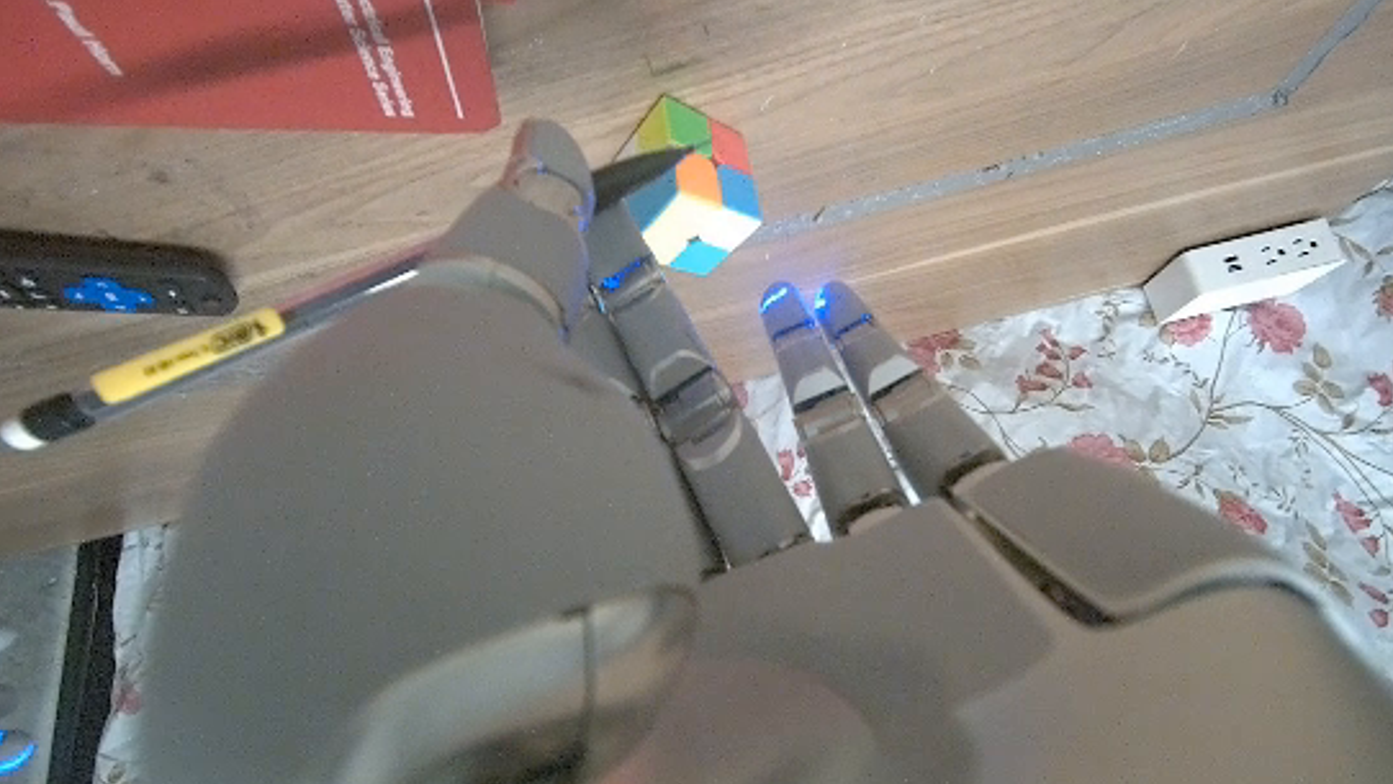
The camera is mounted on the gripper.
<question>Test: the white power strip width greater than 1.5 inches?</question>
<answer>Yes.</answer>
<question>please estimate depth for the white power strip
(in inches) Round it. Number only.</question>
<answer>21</answer>
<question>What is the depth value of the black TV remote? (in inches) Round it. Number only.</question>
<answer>10</answer>
